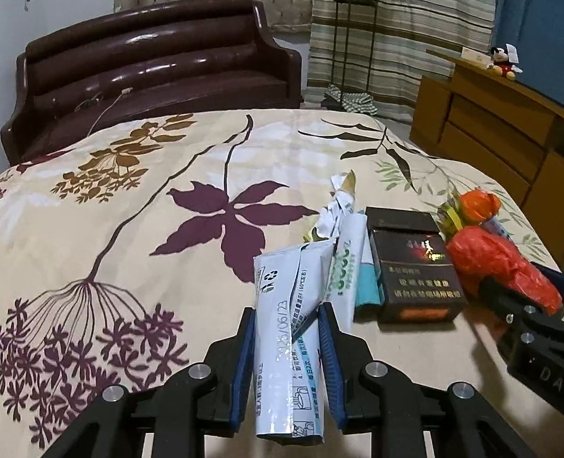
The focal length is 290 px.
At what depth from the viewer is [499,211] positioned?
252mm

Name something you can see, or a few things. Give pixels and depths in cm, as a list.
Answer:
- flattened white tube [283, 286]: 11.6 cm
- floral tablecloth [94, 234]: 21.2 cm
- dark brown sofa [160, 64]: 163.0 cm

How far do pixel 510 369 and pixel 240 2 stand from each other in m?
2.442

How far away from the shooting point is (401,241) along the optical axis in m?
0.185

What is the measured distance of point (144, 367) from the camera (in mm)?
133

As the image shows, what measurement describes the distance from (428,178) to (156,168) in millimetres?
302

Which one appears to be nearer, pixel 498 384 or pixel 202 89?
pixel 498 384

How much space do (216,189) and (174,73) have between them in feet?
6.113

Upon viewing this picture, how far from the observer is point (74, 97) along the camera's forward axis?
4.538ft

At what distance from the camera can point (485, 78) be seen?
3.378 ft

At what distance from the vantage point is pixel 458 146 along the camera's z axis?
1.394 metres

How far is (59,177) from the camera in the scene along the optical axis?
0.955 feet

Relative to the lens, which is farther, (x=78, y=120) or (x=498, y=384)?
(x=78, y=120)

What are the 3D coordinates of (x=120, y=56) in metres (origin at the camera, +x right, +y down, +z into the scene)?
(-1.105, -1.201, 1.505)

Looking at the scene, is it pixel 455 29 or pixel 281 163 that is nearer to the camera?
pixel 281 163

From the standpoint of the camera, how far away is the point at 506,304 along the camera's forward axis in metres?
0.120

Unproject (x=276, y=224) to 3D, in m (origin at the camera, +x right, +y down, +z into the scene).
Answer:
(-0.004, -0.003, 0.223)

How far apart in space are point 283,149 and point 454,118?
1.542 meters
